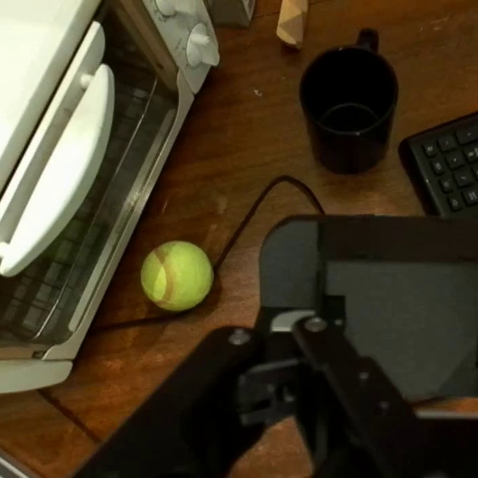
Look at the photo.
Q1. Compute the depth of the tennis ball in camera coordinates. [inches] Number only.
A1. 17

Q2. Please tell me the depth of the black mug as seen from the camera. [inches] Number only.
A2. 20

